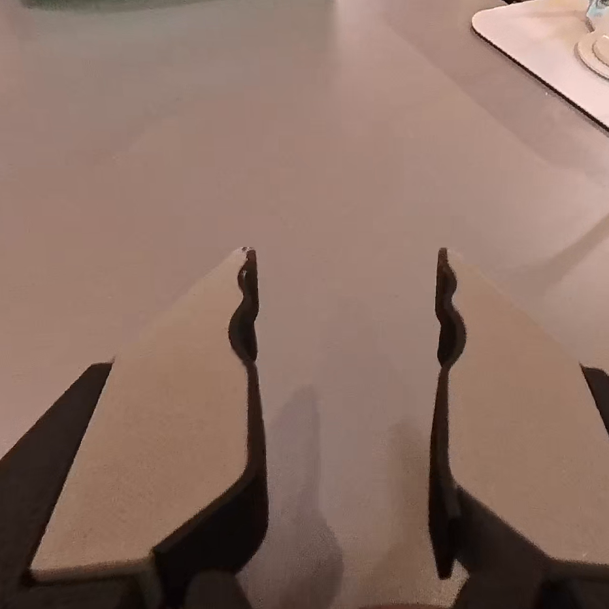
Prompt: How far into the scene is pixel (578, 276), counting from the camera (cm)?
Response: Roughly 26.4 centimetres.

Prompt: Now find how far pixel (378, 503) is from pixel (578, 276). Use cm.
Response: Roughly 16.3 centimetres.

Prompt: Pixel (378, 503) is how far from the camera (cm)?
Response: Roughly 19.4 centimetres.

